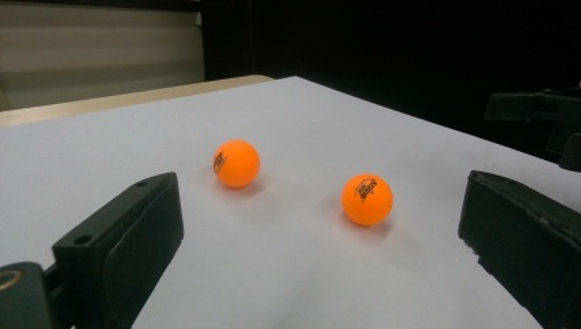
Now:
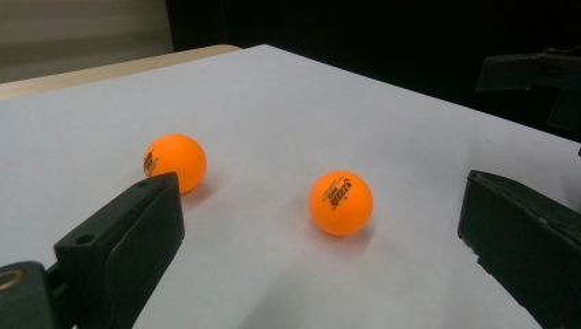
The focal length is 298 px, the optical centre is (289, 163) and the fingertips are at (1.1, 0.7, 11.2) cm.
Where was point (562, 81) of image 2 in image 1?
[557, 115]
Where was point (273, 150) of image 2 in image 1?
[309, 160]
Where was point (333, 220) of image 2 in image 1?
[361, 210]
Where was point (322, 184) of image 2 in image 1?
[354, 182]
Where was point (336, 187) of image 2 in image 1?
[365, 184]
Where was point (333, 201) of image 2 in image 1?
[362, 194]
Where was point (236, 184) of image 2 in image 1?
[281, 183]
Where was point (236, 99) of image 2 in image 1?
[275, 120]
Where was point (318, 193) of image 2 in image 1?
[350, 188]
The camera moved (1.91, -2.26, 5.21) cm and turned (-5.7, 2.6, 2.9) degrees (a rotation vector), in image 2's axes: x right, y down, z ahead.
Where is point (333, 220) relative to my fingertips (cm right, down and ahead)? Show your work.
In image 1: (361, 210)
Lens distortion: small
Without the rotation = (361, 210) rotated by (5.7, -2.6, -2.9) degrees = (348, 176)
Parallax in y = 176 − 220 = -44 px
Pixels from centre = 176 − 163 = 13 px
Depth = (focal length × move down − pixels from centre × move ahead) / parallax = (298 × (-2.26) − 13 × 5.21) / (-44) = (-673.48 − 67.73) / (-44) = -741.21 / (-44) = 16.8 cm
Right of the camera = (x − centre x) × depth / focal length = (333 − 289) × 16.8 / 298 = 2.5 cm
Down from the camera = (y − centre y) × depth / focal length = (220 − 163) × 16.8 / 298 = 3.2 cm
From the fingertips = (right, down, depth) − fingertips = (2.5, 3.2, 16.8) − (1.1, 0.7, 11.2) = (1.4, 2.5, 5.6) cm
Is that point where the fingertips would close? no
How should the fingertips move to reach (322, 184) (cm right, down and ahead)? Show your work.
In image 1: (354, 182)
Lens distortion: small
Without the rotation = (354, 182) rotated by (5.7, -2.6, -2.9) degrees = (340, 149)
Parallax in y = 149 − 184 = -35 px
Pixels from centre = 149 − 163 = -14 px
Depth = (focal length × move down − pixels from centre × move ahead) / parallax = (298 × (-2.26) − (-14) × 5.21) / (-35) = (-673.48 − (-72.94)) / (-35) = -600.54 / (-35) = 17.2 cm
Right of the camera = (x − centre x) × depth / focal length = (322 − 289) × 17.2 / 298 = 1.9 cm
Down from the camera = (y − centre y) × depth / focal length = (184 − 163) × 17.2 / 298 = 1.2 cm
From the fingertips = (right, down, depth) − fingertips = (1.9, 1.2, 17.2) − (1.1, 0.7, 11.2) = (0.8, 0.5, 6.0) cm
Is that point where the fingertips would close? no
